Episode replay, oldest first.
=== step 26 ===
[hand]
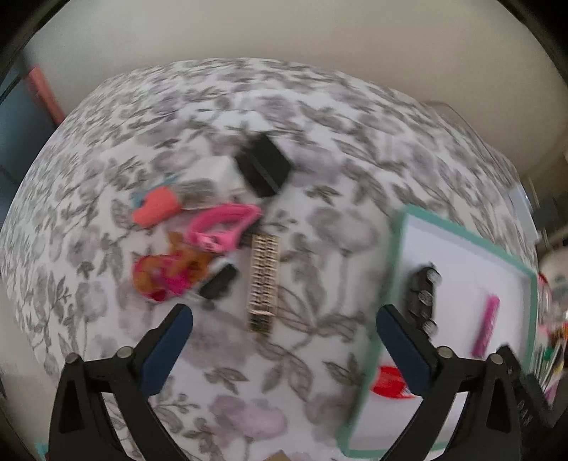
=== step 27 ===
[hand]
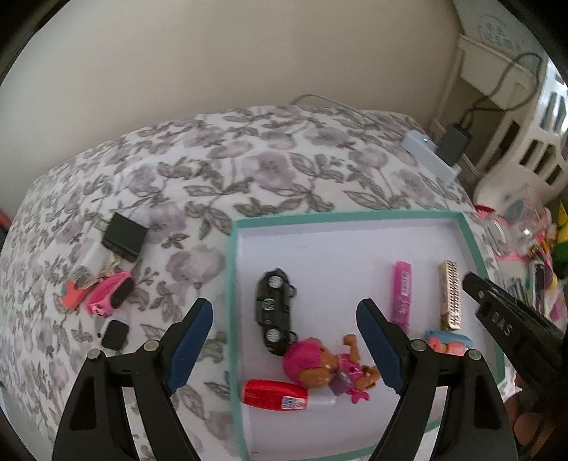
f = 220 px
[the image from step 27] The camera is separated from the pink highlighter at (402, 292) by 19.0 centimeters.
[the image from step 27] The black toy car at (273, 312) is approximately 3.0 centimeters in width.
